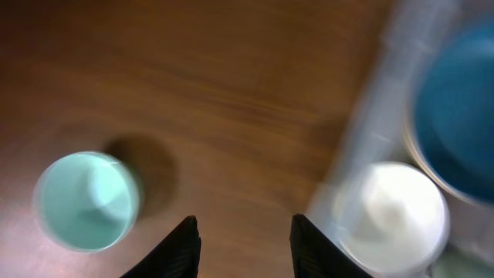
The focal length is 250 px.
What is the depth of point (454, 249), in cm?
33.4
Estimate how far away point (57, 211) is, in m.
0.31
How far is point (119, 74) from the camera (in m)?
0.34
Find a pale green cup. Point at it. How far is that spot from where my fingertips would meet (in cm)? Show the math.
Where the fingertips would meet: pixel (245, 228), depth ≈ 9.5 cm
Pale green cup: pixel (86, 201), depth ≈ 34.1 cm
Ahead = object depth - fingertip depth = 34.1 - 9.5 = 24.6 cm
Right of the fingertips ≈ -22.0 cm
Down from the fingertips ≈ 5.2 cm
Total distance = √(ahead² + right² + down²) = √(24.6² + (-22.0)² + 5.2²) = 33.4 cm
